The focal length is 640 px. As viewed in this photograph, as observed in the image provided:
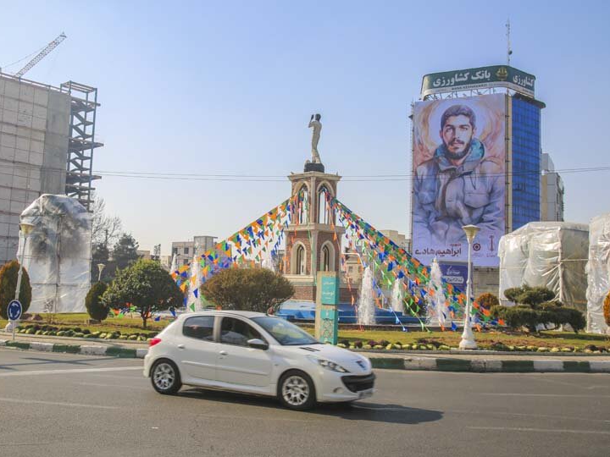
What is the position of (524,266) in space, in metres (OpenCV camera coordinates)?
(13.14, 2.26, 38.90)

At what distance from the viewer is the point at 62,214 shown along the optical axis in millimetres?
34996

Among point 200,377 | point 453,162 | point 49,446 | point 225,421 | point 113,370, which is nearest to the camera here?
point 49,446

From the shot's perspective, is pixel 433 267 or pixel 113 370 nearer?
pixel 113 370

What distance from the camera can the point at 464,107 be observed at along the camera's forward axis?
3095 inches

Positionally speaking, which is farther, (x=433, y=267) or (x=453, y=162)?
(x=453, y=162)

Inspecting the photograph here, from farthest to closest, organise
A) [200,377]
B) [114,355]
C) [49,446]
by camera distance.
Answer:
1. [114,355]
2. [200,377]
3. [49,446]

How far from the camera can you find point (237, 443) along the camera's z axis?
22.5ft

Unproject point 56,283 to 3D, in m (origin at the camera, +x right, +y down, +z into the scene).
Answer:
(-13.45, 2.96, 34.43)

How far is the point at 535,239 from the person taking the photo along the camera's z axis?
123 feet

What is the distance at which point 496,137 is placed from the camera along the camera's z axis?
253 ft

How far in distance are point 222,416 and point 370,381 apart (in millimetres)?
2174

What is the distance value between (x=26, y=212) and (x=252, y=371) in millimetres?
30496

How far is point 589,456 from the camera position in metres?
6.67

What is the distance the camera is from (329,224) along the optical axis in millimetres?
34481

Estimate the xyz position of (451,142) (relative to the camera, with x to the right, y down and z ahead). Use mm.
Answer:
(17766, -10459, 78584)

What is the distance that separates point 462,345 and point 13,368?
1169 centimetres

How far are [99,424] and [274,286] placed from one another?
14837 millimetres

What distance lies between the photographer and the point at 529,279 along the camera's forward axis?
121ft

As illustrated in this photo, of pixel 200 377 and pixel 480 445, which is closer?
pixel 480 445

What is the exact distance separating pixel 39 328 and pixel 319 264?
16230 millimetres

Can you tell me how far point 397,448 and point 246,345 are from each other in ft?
10.6

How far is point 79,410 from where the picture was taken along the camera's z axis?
27.6ft
